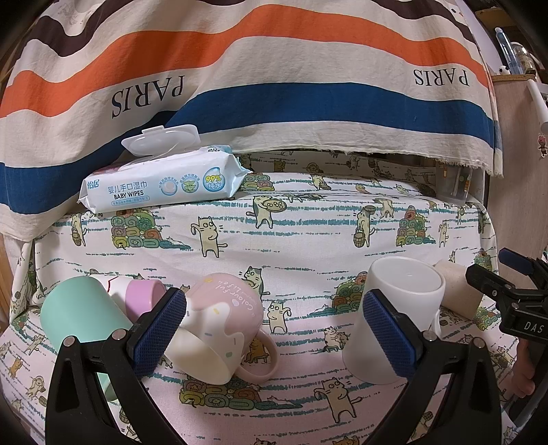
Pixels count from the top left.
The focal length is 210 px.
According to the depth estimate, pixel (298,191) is 310 millimetres from the camera.
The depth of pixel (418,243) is 288 millimetres.
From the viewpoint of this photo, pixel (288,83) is 256 millimetres away.
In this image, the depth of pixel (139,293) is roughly 195 millimetres.
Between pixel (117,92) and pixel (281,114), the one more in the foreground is pixel (117,92).
